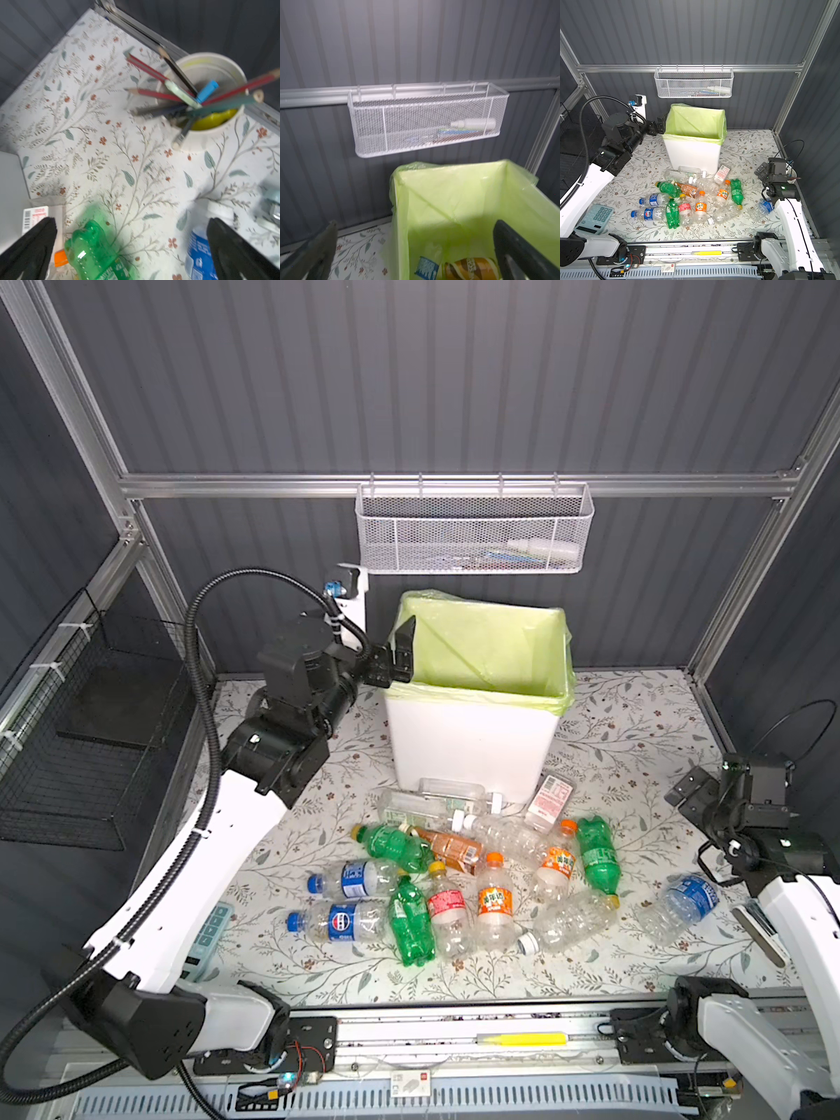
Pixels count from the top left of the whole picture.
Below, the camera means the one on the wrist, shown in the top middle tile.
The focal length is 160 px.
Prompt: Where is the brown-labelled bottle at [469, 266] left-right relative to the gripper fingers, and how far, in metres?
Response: 0.150 metres right

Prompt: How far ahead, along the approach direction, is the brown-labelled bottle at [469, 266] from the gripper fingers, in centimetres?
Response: Around 17.2 centimetres

